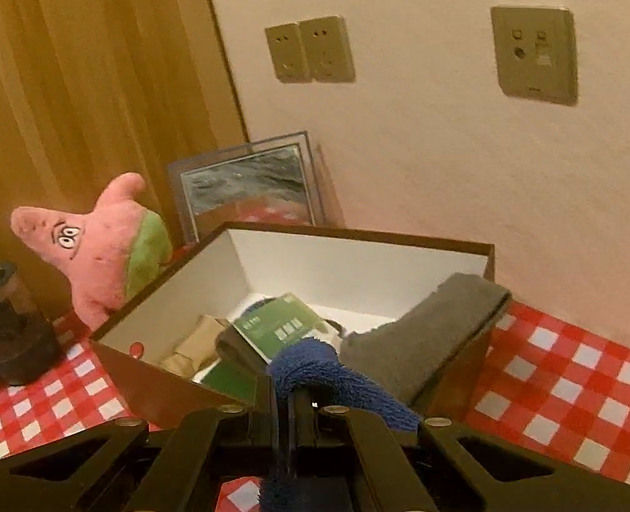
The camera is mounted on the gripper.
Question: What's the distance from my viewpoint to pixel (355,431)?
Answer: Depth: 8.6cm.

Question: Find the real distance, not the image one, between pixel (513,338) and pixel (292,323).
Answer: My estimate is 24.2cm.

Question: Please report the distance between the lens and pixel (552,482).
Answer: Close to 6.2cm.

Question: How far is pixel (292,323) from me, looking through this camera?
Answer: About 47.4cm.

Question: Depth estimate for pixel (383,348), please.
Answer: I'd say 38.2cm.

